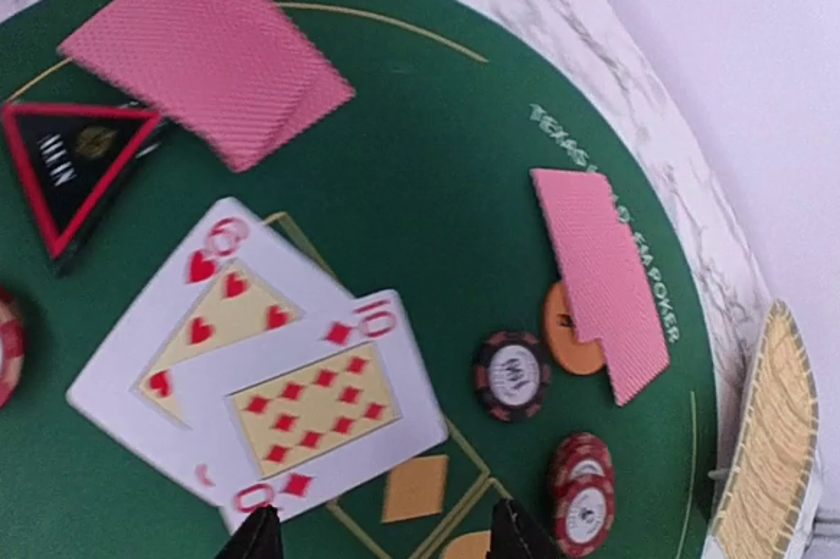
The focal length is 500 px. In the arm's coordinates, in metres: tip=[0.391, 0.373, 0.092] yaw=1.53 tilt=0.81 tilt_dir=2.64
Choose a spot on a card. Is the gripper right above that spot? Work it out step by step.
Card: pixel (303, 411)
Going straight down, the gripper lands at: (293, 480)
Error right in the image ~ 0.004 m
Error up in the image ~ 0.024 m
Image right, in the arm's axes = (cos(yaw), sin(yaw)) = (cos(1.53), sin(1.53)) = (0.041, 0.999)
Image up, in the arm's axes = (-sin(yaw), cos(yaw)) = (-0.999, 0.041)
Move = error right * image right + error up * image up = 0.004 * (0.041, 0.999) + 0.024 * (-0.999, 0.041) = (-0.024, 0.005) m
Goal = tip + move = (0.391, 0.373) + (-0.024, 0.005) = (0.367, 0.378) m
Length of the move = sqrt((-0.024)**2 + 0.005**2) = 0.025 m
Lined up (within 0.02 m)? 0.025 >= 0.02, so no
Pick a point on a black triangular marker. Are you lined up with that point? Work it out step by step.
Black triangular marker: pixel (72, 151)
Going straight down, the gripper lands at: (293, 480)
Error right in the image ~ -0.084 m
Error up in the image ~ 0.103 m
Image right, in the arm's axes = (cos(yaw), sin(yaw)) = (cos(1.53), sin(1.53)) = (0.041, 0.999)
Image up, in the arm's axes = (-sin(yaw), cos(yaw)) = (-0.999, 0.041)
Move = error right * image right + error up * image up = -0.084 * (0.041, 0.999) + 0.103 * (-0.999, 0.041) = (-0.106, -0.080) m
Goal = tip + move = (0.391, 0.373) + (-0.106, -0.080) = (0.285, 0.293) m
Length of the move = sqrt((-0.106)**2 + (-0.080)**2) = 0.133 m
Lined up (within 0.02 m)? 0.133 >= 0.02, so no
